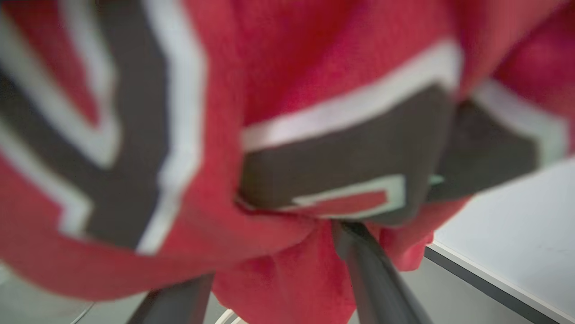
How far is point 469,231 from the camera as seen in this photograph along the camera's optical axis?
0.564m

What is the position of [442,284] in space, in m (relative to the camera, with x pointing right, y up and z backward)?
(0.408, -0.275, -0.564)

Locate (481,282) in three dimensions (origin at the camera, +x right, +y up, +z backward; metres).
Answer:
(0.513, -0.274, -0.559)

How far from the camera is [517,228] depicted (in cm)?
47.8

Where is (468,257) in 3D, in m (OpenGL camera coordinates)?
(0.494, -0.212, -0.584)

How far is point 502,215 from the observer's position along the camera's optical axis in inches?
19.46

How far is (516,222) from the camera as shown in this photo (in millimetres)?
475

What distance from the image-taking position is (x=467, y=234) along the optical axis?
569 mm

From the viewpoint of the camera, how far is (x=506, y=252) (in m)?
0.510

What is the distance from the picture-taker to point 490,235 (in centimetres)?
52.7

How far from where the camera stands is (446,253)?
24.69 inches

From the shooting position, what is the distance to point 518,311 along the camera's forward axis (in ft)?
1.620
